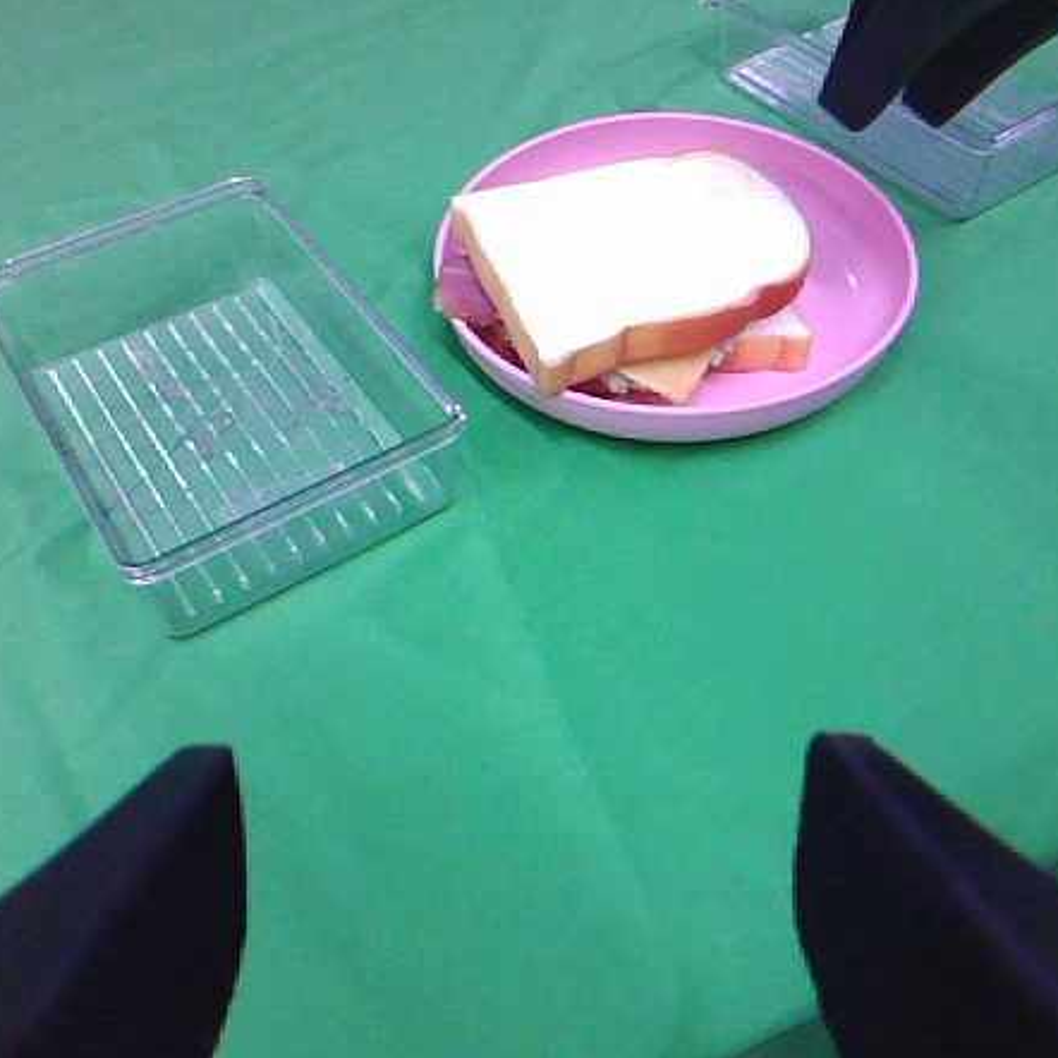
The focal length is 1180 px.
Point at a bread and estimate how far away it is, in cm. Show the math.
Pixel: (640, 259)
Edge pixels: (491, 298), (797, 211)
Span in pixels = √((797 - 491)² + (298 - 211)²) = 318 px
Real span ≈ 13.9 cm
Distance = focal length · real span / span in pixels = 1180 · 13.9 / 318 = 51.6 cm
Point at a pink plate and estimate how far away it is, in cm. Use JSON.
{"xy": [862, 288], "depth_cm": 53.5}
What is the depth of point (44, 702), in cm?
41.7
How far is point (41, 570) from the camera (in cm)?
45.5
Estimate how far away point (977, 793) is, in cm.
38.7
